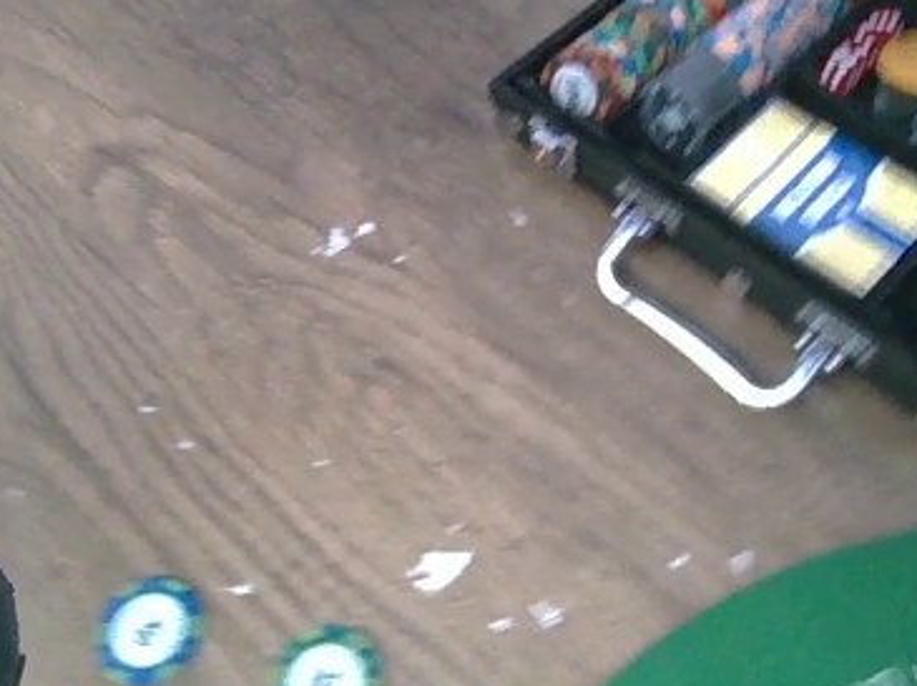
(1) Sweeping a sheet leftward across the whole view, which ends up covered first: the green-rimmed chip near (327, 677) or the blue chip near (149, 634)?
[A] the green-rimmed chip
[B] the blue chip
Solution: A
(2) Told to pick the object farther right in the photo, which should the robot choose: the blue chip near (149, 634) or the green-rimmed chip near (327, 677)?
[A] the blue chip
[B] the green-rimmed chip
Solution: B
